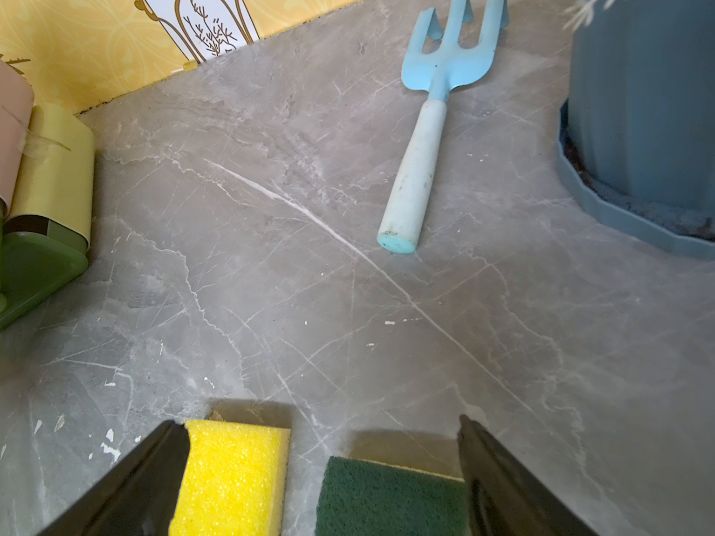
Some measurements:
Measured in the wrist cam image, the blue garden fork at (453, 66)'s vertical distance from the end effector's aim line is 10 centimetres up.
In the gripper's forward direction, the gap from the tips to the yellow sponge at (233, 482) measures 5 centimetres.
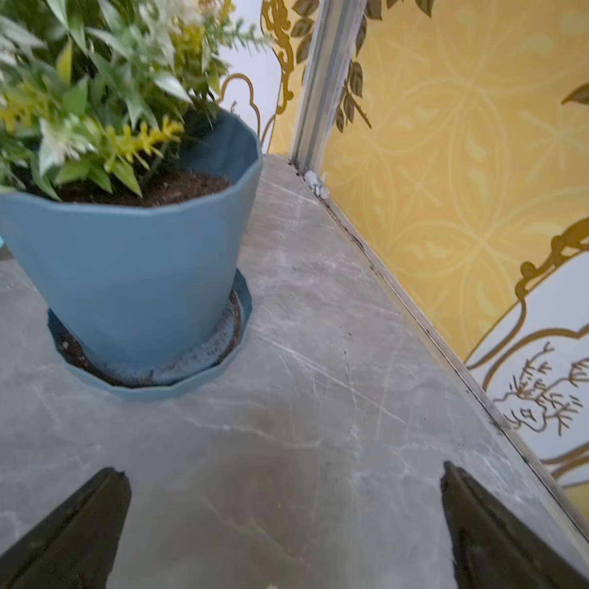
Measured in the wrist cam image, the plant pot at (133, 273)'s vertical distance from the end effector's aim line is 3 centimetres up.
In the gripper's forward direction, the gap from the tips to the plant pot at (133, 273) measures 8 centimetres.
